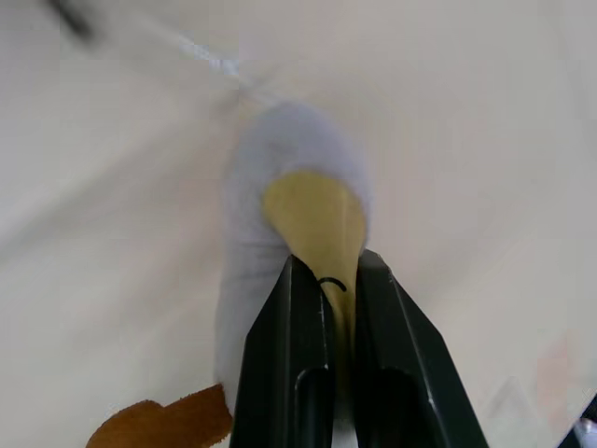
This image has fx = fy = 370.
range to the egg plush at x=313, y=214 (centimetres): 7.7
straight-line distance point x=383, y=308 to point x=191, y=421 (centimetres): 4.7
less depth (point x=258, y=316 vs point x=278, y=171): point x=258, y=316
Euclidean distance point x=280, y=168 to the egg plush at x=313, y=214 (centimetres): 2.2
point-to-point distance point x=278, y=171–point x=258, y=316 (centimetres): 4.2
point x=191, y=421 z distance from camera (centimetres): 7.6
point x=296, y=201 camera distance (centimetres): 8.2
